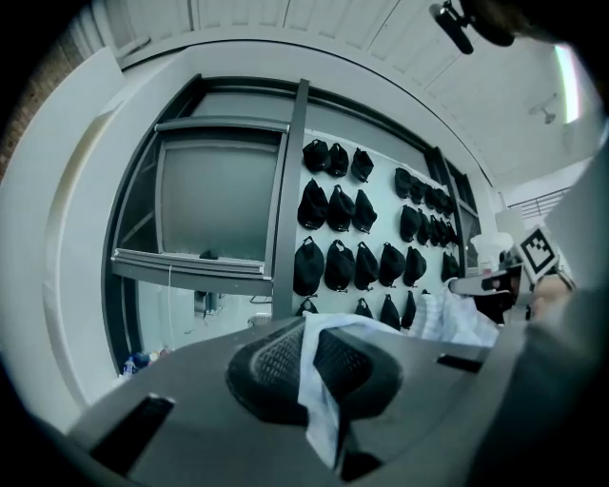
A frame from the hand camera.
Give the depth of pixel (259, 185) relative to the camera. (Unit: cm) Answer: Approximately 76.7 cm.
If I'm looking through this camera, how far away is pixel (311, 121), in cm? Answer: It's 93.9 cm away.
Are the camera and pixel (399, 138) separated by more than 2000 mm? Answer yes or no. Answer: No
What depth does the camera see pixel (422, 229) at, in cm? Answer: Somewhere near 87.0 cm.
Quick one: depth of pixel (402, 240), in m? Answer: It's roughly 0.863 m from the lens.
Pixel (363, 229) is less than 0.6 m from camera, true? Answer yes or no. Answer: No
